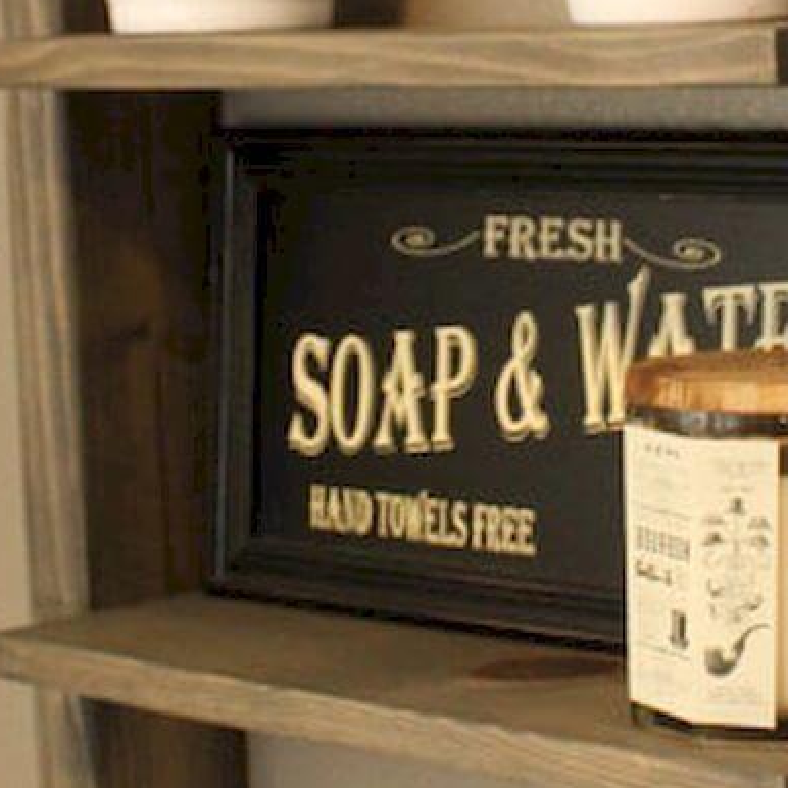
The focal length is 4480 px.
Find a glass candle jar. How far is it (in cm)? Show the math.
Position in the image: (754, 542)
Edge pixels: (754, 354), (758, 727)
Span in the image = √((758 − 754)² + (727 − 354)²) = 373 px
True span ≈ 10.0 cm
Depth = focal length × true span ÷ span in the image = 4480 × 10.0 ÷ 373 = 120.1 cm
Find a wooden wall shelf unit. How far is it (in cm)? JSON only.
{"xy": [566, 723], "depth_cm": 123.7}
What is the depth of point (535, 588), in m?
1.338
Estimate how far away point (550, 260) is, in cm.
133.9
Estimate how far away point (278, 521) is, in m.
1.416
